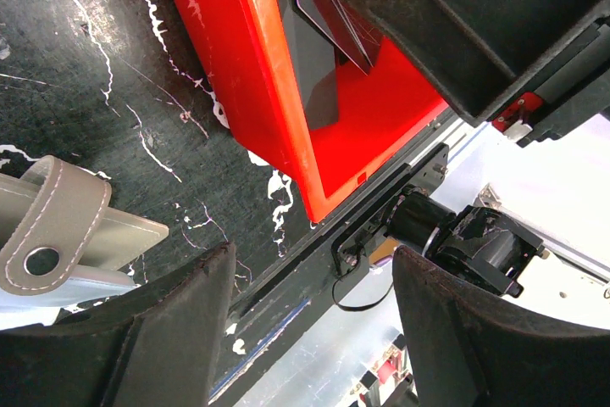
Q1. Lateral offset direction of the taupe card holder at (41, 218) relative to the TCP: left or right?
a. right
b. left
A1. b. left

